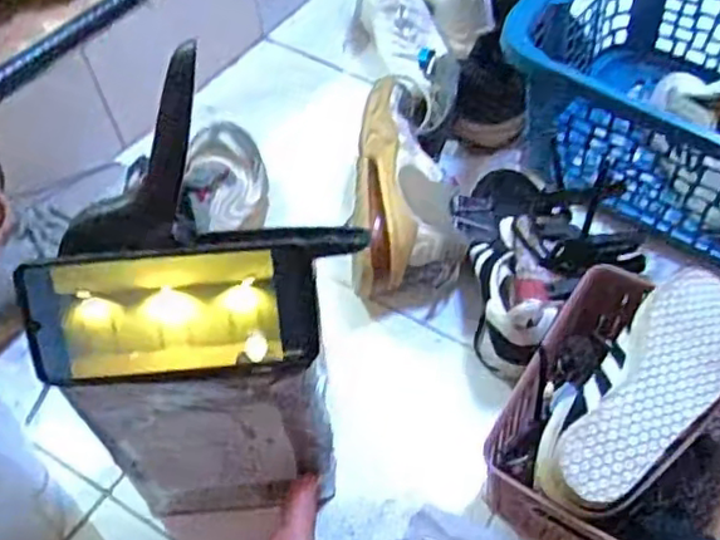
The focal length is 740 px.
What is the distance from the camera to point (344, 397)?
72.2cm

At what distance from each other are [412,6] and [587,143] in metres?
0.33

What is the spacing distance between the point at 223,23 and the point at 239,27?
0.03 metres

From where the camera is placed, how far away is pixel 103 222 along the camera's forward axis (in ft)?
1.46

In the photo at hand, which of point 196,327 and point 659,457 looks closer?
point 196,327

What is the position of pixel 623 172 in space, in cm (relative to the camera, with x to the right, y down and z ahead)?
(28.6, -10.5, 77.3)

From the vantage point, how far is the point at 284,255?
44.8 cm

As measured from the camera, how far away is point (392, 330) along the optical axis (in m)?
0.76

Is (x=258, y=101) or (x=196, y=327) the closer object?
(x=196, y=327)

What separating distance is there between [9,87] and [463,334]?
1.696 feet

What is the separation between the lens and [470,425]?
69.1 centimetres

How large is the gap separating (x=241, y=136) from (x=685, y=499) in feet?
1.94

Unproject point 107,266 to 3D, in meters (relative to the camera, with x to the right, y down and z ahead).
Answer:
(-0.145, -0.001, 0.445)

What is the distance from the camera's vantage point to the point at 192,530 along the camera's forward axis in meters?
0.64

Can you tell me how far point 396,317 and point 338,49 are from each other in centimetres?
45.1

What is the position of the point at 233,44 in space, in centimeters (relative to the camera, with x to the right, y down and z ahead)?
(-16.5, -29.9, 101.0)

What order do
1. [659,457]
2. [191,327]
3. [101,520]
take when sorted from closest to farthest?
1. [191,327]
2. [659,457]
3. [101,520]

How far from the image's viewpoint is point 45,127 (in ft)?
2.69

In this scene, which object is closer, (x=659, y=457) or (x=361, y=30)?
(x=659, y=457)

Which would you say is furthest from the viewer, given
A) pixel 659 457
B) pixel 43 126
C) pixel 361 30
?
pixel 361 30

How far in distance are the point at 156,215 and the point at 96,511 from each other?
0.33m

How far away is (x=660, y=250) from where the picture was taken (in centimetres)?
80.1

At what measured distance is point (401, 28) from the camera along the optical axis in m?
0.96
